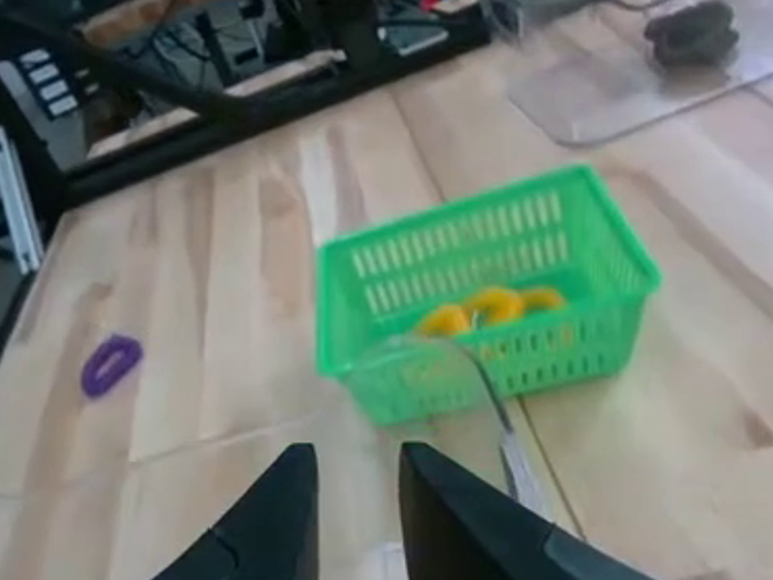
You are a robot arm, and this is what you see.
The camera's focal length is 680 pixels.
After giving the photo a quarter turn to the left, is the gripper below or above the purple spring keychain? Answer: above
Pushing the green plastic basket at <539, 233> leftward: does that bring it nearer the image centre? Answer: yes
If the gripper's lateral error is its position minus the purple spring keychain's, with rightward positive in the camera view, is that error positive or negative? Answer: positive
